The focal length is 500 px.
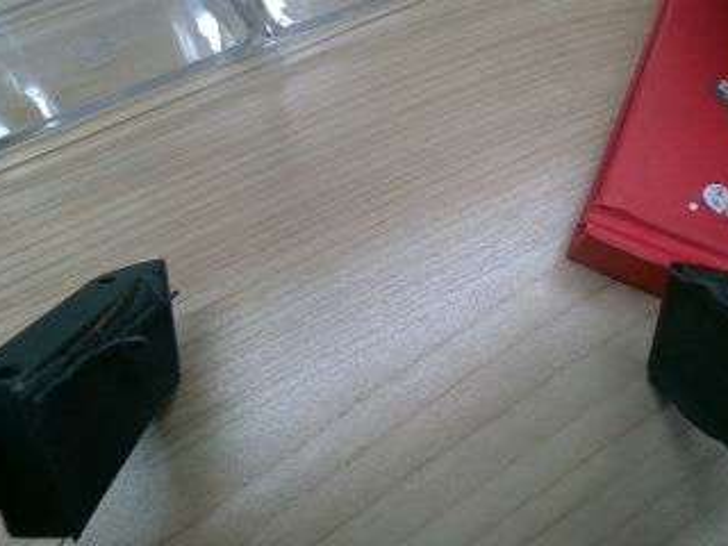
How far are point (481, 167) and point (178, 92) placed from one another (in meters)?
0.079

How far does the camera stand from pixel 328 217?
11.1 centimetres

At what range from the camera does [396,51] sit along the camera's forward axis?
132 mm

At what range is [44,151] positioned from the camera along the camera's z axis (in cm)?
11.9

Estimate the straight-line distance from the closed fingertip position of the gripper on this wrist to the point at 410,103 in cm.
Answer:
4.6

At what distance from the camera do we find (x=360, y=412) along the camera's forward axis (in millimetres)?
93

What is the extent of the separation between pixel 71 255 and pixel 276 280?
0.150 feet

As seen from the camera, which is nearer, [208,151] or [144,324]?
[144,324]

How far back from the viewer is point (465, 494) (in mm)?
87

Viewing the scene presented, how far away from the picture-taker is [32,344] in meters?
0.061

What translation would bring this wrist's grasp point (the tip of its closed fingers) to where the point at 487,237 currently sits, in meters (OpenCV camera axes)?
(0.018, -0.010, -0.003)

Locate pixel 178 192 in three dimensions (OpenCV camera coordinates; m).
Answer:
(-0.043, -0.019, 0.114)

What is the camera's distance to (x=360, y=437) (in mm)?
91

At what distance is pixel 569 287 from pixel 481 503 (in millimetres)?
47

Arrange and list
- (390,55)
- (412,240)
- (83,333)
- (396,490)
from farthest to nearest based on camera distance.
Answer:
(390,55)
(412,240)
(396,490)
(83,333)

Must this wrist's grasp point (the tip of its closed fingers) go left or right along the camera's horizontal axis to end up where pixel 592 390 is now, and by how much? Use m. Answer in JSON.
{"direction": "right", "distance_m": 0.034}

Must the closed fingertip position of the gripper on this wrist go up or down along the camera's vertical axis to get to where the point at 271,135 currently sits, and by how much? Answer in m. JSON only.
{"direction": "up", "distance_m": 0.035}

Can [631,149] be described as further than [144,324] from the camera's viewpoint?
Yes

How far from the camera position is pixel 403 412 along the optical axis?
93 mm

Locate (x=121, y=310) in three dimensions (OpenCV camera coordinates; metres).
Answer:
(-0.035, 0.005, 0.071)

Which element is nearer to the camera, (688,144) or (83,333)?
(83,333)

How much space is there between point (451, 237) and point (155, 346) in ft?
0.208

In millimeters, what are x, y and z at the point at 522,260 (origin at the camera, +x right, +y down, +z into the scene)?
(34, -3, 106)

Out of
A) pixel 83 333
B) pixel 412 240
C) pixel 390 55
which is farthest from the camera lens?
pixel 390 55

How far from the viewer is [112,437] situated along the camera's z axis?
0.069 metres

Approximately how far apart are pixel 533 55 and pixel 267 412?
4.43 inches

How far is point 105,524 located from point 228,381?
3.1 cm
